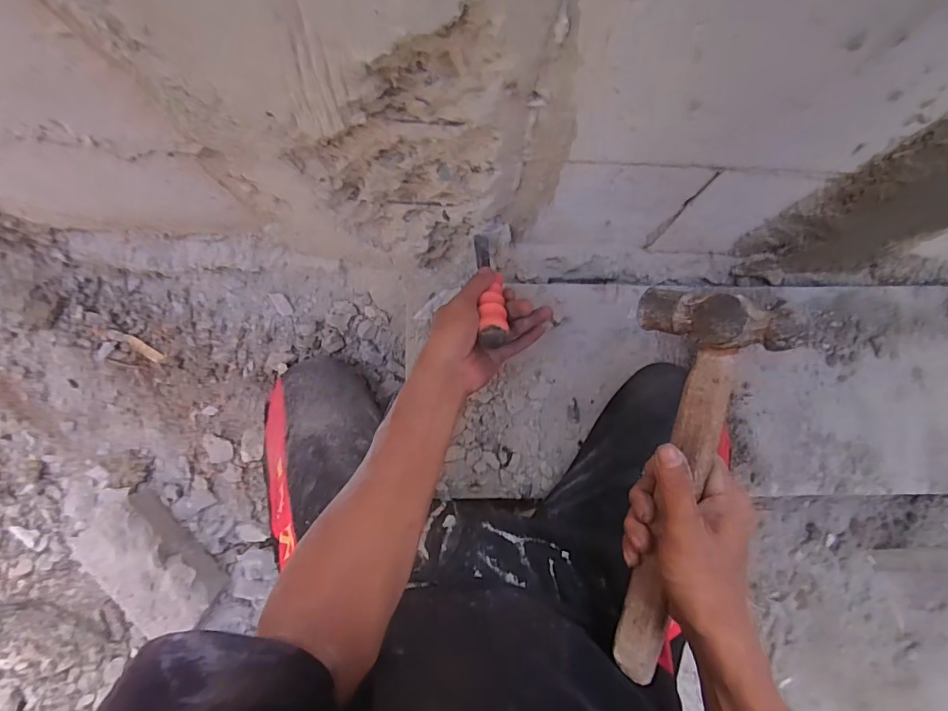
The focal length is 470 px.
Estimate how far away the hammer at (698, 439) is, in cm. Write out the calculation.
Opposite edges: (676, 289), (648, 685)
Actual size across the line of sight ≈ 29.5 cm
Size in the image = sqrt((676 - 648)^2 + (685 - 289)^2) = 397 px
Distance = focal length * actual size / size in the image = 470 * 29.5 / 397 = 34.9 cm
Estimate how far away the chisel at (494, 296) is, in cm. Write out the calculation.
Opposite edges: (486, 236), (490, 349)
Actual size across the line of sight ≈ 12.4 cm
Size in the image = sqrt((490 - 486)^2 + (349 - 236)^2) = 113 px
Distance = focal length * actual size / size in the image = 470 * 12.4 / 113 = 51.6 cm
